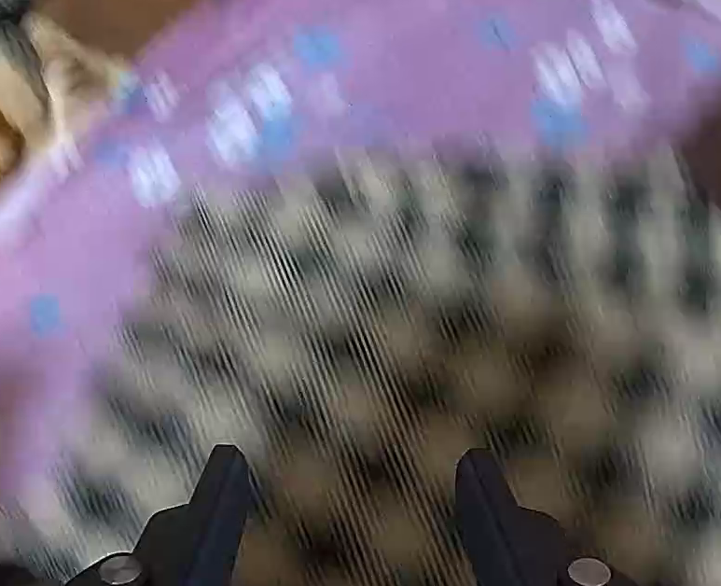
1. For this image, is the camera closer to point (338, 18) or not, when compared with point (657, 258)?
no
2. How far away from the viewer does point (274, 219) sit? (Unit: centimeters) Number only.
22.3
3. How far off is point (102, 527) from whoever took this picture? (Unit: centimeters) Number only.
16.3
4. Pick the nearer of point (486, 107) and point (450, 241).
point (450, 241)
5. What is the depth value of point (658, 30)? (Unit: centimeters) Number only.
28.2
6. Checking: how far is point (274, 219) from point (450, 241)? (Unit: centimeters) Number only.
7.1
